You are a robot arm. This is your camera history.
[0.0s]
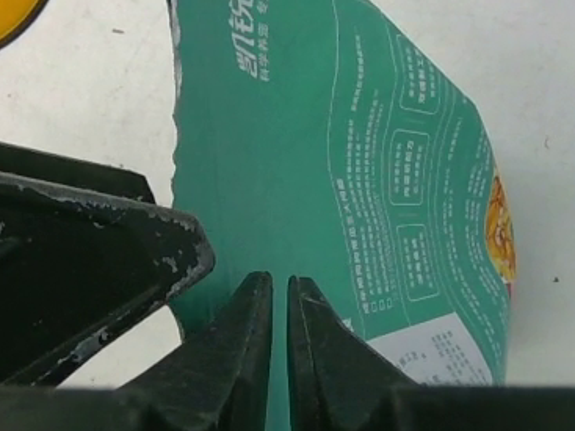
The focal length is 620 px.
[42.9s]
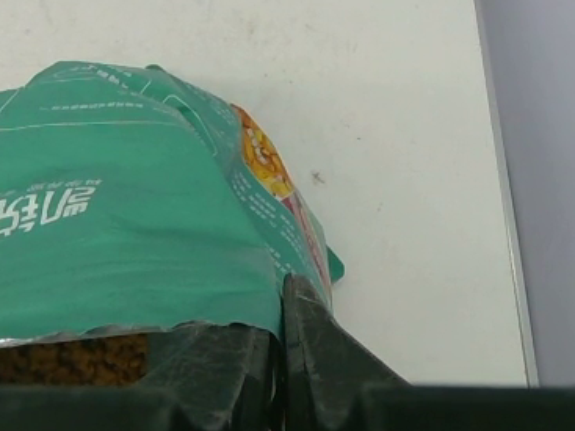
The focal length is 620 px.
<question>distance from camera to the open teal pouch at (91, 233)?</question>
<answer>5.4 in.</answer>
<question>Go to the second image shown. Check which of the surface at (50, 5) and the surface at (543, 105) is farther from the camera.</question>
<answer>The surface at (543, 105).</answer>
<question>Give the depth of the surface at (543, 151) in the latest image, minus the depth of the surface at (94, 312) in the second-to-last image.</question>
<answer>18.8 in.</answer>
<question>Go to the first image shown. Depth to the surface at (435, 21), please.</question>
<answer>19.4 in.</answer>
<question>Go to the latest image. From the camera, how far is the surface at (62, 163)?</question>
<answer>6.1 in.</answer>
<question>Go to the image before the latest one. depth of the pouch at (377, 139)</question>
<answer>8.1 in.</answer>
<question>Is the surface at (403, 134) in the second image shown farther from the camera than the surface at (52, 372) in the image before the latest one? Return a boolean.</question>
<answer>True</answer>
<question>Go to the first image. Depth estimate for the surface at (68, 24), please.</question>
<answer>22.6 in.</answer>
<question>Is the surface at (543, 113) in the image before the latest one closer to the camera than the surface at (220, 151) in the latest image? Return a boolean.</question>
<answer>False</answer>
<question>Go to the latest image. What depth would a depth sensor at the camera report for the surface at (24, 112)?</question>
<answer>7.0 in.</answer>
